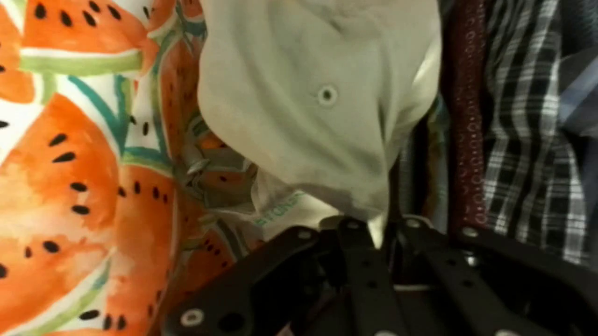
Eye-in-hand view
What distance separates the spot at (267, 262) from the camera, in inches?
4.1 in
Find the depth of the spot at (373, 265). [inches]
3.8 in
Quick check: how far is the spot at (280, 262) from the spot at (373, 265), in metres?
0.028 m
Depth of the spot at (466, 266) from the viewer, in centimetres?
9.6 cm
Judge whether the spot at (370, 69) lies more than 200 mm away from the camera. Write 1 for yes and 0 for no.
0
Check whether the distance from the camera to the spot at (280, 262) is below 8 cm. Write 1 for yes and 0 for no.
0
